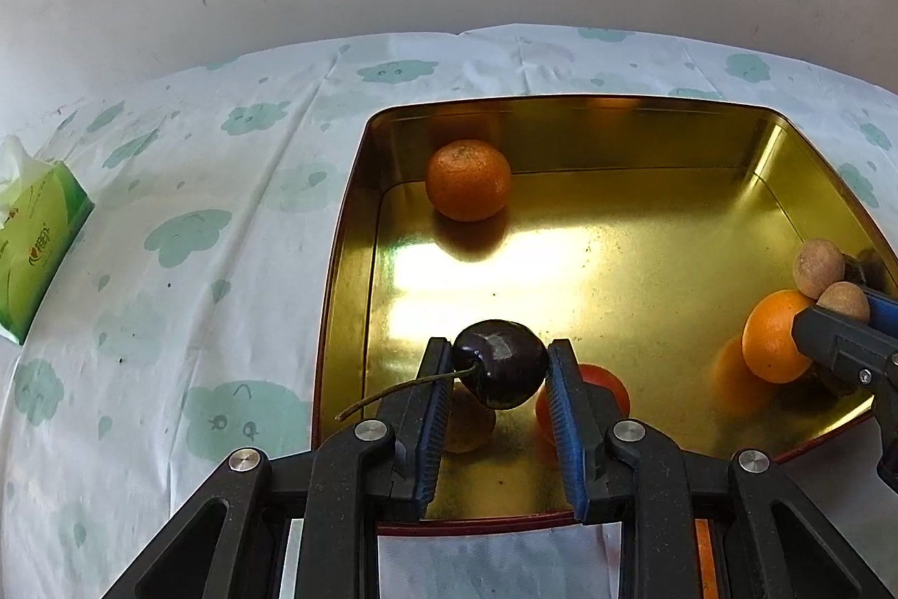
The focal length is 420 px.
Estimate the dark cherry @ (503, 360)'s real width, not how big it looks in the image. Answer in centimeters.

2

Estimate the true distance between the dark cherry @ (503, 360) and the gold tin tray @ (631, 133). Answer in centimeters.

16

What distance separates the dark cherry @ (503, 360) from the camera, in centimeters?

11

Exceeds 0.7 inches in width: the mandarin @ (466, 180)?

Yes

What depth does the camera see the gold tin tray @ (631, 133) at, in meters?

0.22

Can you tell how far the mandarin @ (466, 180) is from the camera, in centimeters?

19

